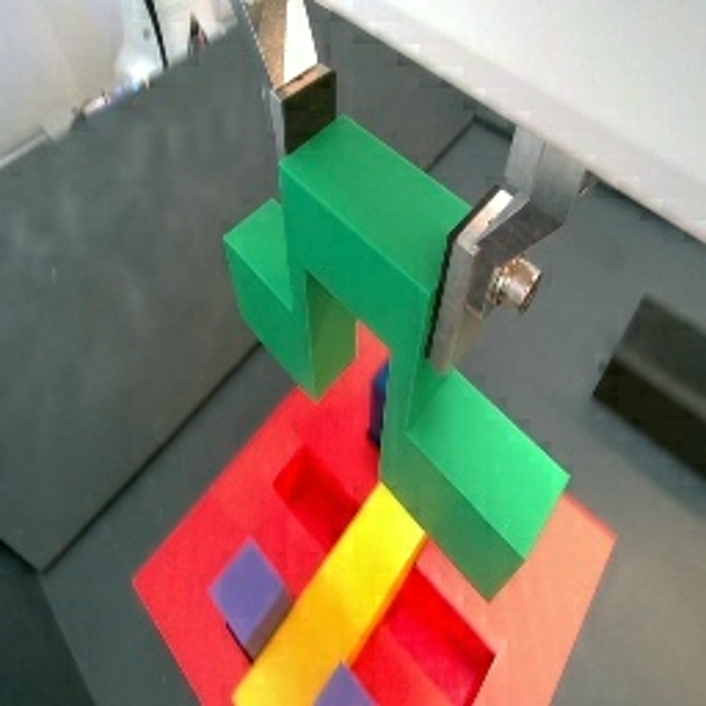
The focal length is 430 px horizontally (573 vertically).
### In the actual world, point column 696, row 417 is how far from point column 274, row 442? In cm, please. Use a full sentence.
In the real scene, point column 696, row 417 and point column 274, row 442 are separated by 32.7 centimeters, point to point.

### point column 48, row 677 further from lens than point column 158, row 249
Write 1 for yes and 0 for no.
0

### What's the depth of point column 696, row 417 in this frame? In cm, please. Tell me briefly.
Point column 696, row 417 sits 33.3 centimeters from the camera.

